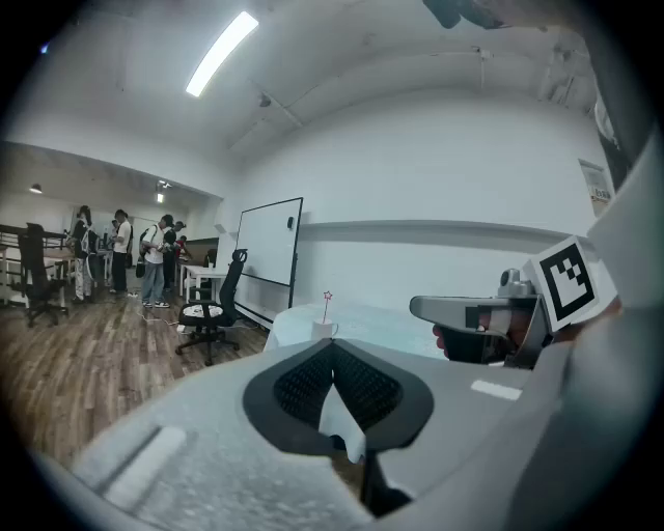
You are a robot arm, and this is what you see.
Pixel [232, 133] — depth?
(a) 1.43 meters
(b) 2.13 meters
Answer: b
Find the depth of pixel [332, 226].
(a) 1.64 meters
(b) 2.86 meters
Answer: a
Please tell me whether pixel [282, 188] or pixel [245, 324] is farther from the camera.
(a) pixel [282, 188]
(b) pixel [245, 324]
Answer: b
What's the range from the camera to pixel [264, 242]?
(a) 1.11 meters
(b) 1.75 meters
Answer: b
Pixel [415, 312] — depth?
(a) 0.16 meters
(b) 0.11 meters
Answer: a
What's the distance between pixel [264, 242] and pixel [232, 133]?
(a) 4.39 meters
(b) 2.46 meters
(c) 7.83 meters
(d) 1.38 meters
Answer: b
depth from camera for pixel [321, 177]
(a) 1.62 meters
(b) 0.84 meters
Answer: a
